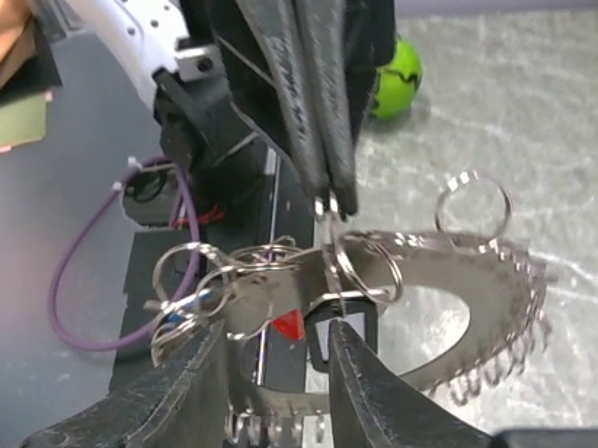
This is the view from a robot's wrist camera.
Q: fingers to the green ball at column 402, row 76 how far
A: roughly 43.8cm
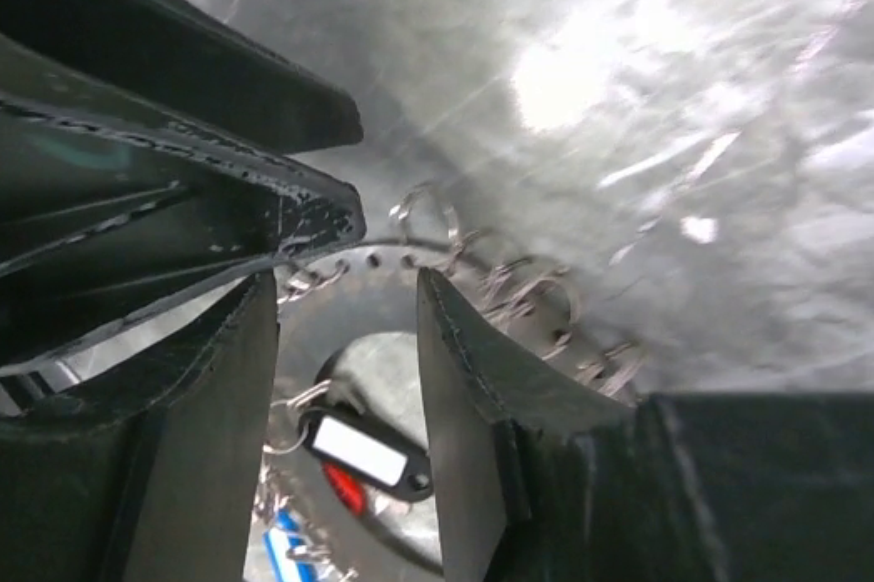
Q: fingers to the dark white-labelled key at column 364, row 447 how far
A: roughly 8.7cm
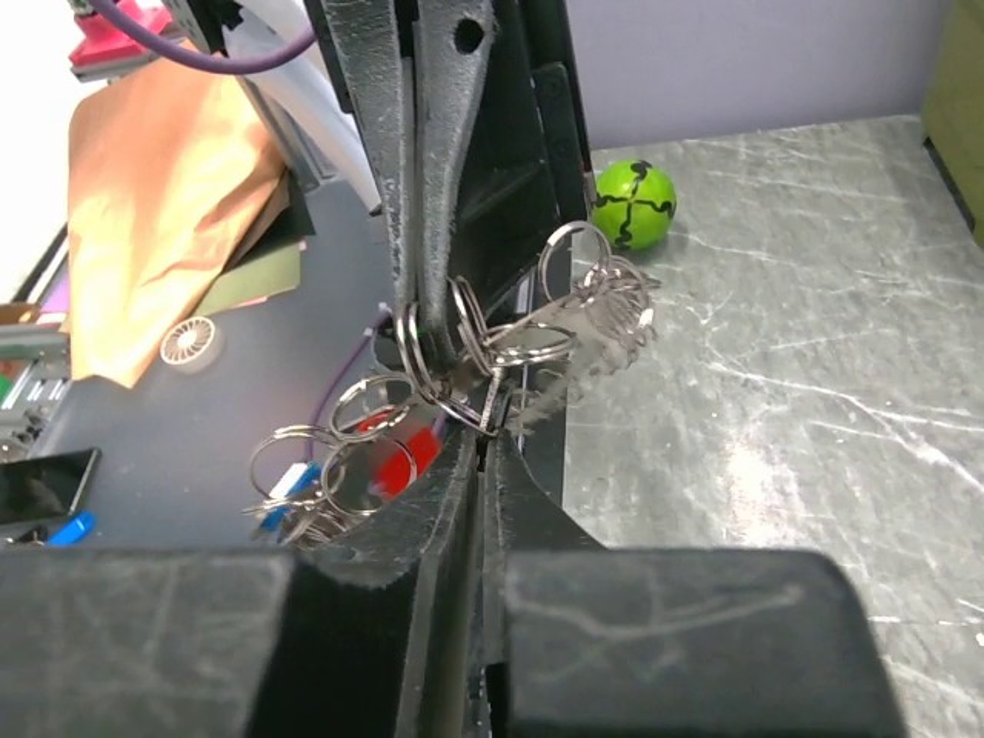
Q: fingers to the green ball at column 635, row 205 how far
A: roughly 43.3cm
